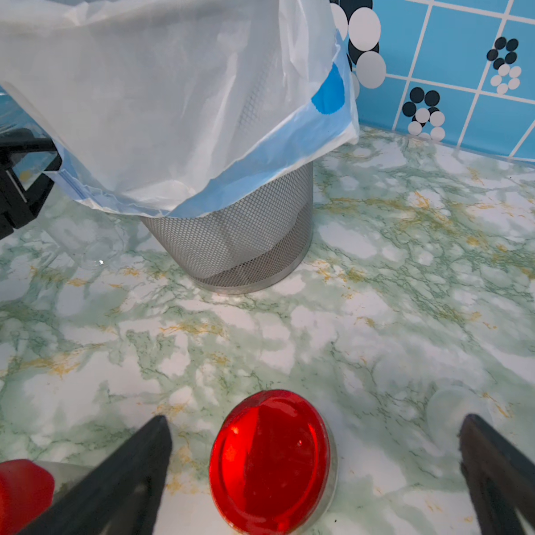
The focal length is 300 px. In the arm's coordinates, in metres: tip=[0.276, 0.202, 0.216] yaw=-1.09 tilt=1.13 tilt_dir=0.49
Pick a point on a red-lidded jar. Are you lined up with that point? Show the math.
Red-lidded jar: at (273, 462)
Spot straight below the gripper: (314, 462)
Offset right in the image ~ -0.021 m
Offset up in the image ~ -0.001 m
Image right, in the arm's axes = (cos(yaw), sin(yaw)) = (cos(-1.09), sin(-1.09)) = (0.462, -0.887)
Image up, in the arm's axes = (-sin(yaw), cos(yaw)) = (0.887, 0.462)
Move = offset right * image right + offset up * image up = -0.021 * (0.462, -0.887) + (-0.001) * (0.887, 0.462) = (-0.011, 0.018) m
Target = tip + move = (0.276, 0.202) + (-0.011, 0.018) = (0.265, 0.220) m
Length of the move = sqrt((-0.011)**2 + 0.018**2) = 0.021 m
Lined up (within 0.02 m)? 0.021 >= 0.02, so no
